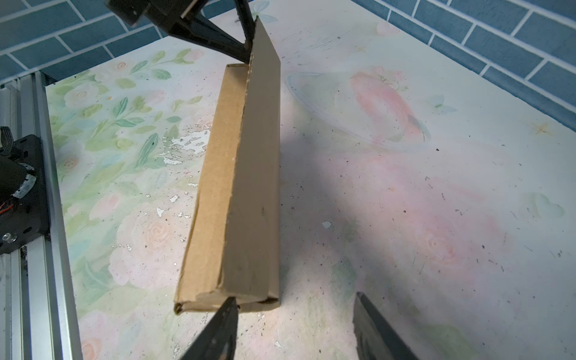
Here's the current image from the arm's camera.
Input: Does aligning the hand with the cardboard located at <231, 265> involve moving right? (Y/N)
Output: N
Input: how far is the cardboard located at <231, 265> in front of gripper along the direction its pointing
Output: 1.0 cm
